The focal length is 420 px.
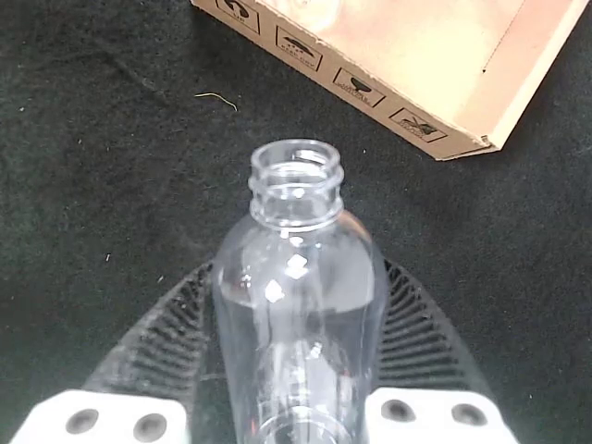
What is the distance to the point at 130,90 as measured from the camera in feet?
0.699

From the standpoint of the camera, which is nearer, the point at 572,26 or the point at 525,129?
the point at 572,26

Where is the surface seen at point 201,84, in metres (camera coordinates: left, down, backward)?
(0.046, -0.068, -0.215)

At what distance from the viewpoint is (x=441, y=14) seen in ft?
0.731

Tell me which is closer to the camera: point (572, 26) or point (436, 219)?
point (572, 26)

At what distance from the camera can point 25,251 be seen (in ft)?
0.693

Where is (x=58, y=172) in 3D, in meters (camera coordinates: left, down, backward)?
(0.117, -0.023, -0.211)

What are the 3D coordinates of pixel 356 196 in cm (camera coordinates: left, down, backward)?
(-3.4, -1.1, -22.0)

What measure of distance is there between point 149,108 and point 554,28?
0.187 meters

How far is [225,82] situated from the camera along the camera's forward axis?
216 millimetres

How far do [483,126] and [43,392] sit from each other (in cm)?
24.6

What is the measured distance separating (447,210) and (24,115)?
221 millimetres

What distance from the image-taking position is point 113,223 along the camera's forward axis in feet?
0.699

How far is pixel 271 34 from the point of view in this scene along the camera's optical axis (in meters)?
0.190

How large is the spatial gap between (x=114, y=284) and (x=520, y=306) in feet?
0.699

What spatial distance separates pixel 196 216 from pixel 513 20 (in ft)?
0.639

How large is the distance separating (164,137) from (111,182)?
0.115 ft

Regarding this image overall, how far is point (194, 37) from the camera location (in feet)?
0.705

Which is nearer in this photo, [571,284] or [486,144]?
[486,144]

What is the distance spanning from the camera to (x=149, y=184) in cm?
21.4

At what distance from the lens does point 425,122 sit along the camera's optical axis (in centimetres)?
18.3
